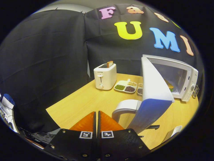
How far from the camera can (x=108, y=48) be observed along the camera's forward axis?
811 mm

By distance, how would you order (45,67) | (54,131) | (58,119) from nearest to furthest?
(58,119), (45,67), (54,131)

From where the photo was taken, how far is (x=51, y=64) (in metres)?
0.557

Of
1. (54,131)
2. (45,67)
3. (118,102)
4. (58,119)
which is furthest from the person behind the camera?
(54,131)

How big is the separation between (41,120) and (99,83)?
2.890ft

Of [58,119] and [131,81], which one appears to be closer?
[58,119]

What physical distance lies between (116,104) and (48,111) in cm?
40.3

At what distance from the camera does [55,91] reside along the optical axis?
0.642 m

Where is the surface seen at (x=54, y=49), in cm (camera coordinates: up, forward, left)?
(37.8, 53.8, 51.5)

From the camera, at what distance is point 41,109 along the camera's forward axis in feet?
1.605

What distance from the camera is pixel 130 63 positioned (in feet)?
2.564

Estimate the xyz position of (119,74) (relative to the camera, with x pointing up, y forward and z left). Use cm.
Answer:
(7.0, 77.4, -13.1)

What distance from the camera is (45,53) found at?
46.6 cm

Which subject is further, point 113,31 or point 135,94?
point 113,31

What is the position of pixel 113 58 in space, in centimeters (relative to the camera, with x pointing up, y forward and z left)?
(30.2, 84.2, -8.7)

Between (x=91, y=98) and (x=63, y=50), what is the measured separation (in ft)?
2.178

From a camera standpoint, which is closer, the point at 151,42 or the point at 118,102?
the point at 118,102

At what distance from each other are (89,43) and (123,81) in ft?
2.483

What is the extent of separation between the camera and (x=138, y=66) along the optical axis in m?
0.753

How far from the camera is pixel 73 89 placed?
84.8 cm

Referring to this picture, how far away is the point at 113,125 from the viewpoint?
9.0cm

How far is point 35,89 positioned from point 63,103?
41.2cm

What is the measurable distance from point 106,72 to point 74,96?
0.280m
